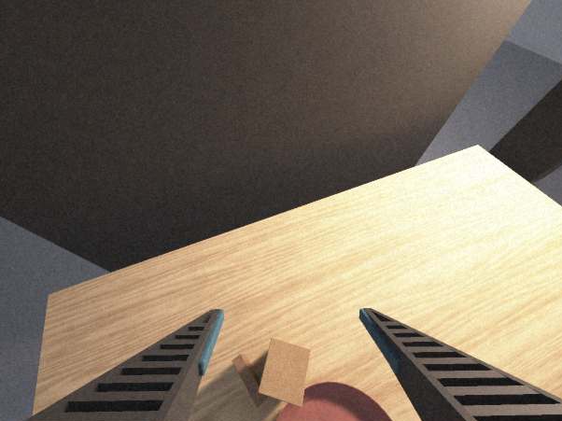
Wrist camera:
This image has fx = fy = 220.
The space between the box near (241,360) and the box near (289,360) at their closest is 9 mm.
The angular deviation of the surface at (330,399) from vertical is 87 degrees.
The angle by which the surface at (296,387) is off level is 0 degrees.
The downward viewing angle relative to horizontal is 55 degrees.
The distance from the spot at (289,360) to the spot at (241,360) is 153 mm.
